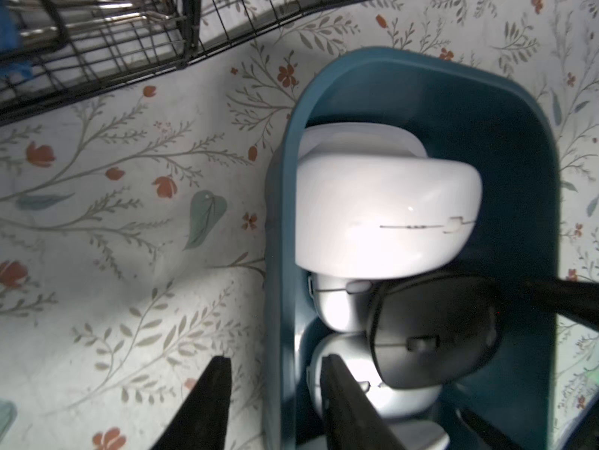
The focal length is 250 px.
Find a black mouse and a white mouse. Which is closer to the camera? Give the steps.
Black mouse: pixel (434, 332), depth ≈ 13.0 cm
White mouse: pixel (396, 404), depth ≈ 15.5 cm
Comparison: 13.0 < 15.5
Closer to the camera: black mouse
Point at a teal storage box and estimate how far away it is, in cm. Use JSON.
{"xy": [476, 120], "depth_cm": 14.2}
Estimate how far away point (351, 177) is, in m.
0.106
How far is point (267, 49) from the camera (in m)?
0.151
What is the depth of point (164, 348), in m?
0.138
